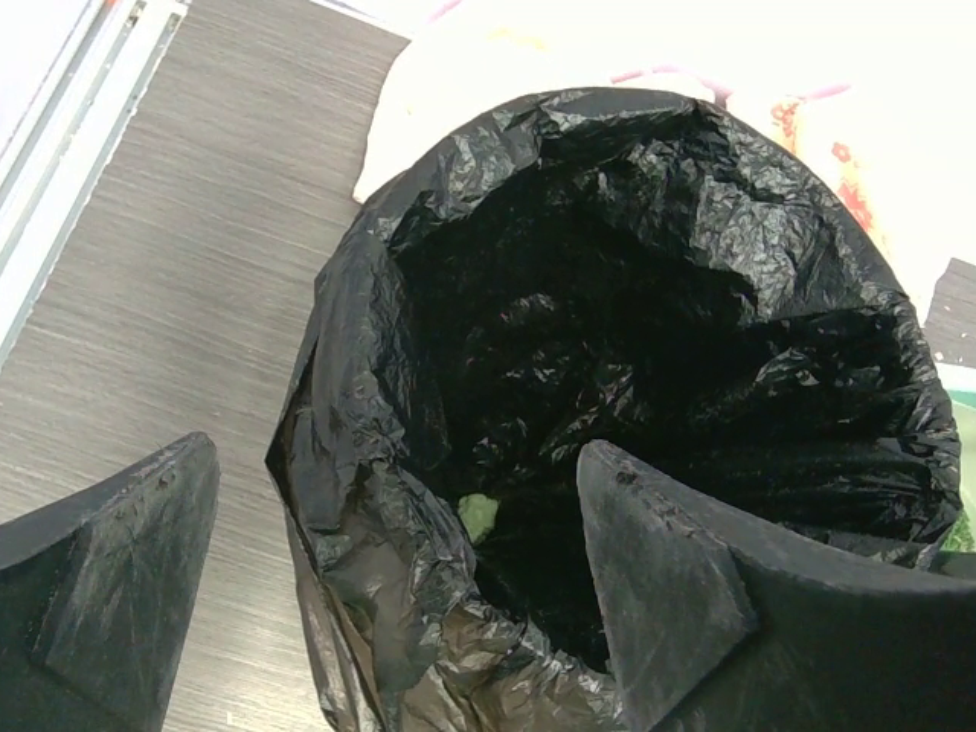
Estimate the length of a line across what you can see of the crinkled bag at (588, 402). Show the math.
Physical span: about 25.3 cm
Opposite edges: (296, 559), (874, 249)
Span in pixels = sqrt((874 - 296)^2 + (559 - 249)^2) = 656 px
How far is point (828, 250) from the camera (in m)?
0.259
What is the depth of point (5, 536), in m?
0.087
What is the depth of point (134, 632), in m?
0.102
